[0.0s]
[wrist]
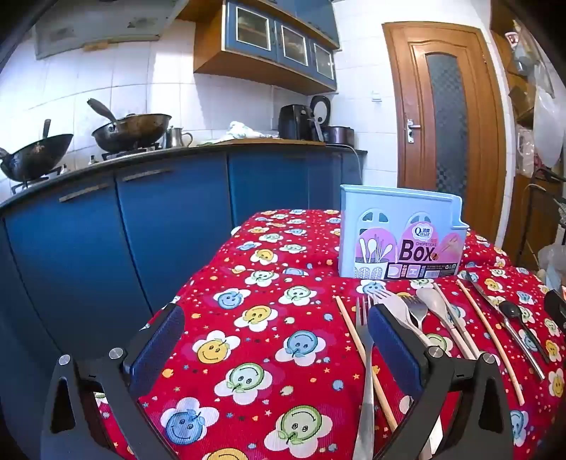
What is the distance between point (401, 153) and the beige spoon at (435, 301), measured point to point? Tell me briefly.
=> Best guess: 151.3 cm.
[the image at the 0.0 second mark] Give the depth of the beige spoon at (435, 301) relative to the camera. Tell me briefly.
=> Looks like 18.3 cm.
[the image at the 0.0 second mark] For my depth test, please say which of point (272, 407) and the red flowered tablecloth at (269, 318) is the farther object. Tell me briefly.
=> The farther one is the red flowered tablecloth at (269, 318).
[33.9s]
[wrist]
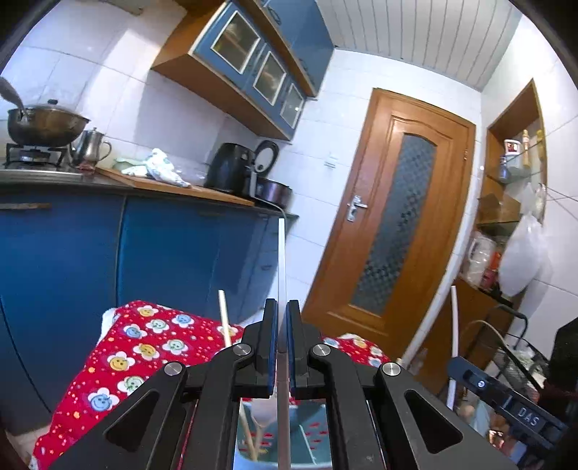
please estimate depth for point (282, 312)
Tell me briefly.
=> I'd estimate 11.4 cm.
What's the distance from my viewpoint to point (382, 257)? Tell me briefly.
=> 139.1 cm, roughly.
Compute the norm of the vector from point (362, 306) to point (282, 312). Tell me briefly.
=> They're about 150.0 cm apart.
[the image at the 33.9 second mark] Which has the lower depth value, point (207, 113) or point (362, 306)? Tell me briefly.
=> Point (207, 113) is closer.
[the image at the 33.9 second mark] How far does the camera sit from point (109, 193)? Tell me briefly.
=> The camera is 39.8 cm from point (109, 193).
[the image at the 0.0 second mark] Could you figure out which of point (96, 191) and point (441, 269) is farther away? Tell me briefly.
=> It's point (96, 191).
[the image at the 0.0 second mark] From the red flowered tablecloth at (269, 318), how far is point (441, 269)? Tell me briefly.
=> I get 23.7 cm.
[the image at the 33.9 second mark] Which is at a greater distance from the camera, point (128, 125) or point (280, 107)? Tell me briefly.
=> Point (280, 107) is further.
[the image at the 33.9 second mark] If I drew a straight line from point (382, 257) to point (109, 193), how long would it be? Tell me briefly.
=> Close to 147.6 cm.
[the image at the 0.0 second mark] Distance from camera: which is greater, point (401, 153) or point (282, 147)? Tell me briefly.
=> Point (401, 153) lies farther out.
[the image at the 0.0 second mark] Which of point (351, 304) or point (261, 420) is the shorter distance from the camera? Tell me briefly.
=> That's point (261, 420).
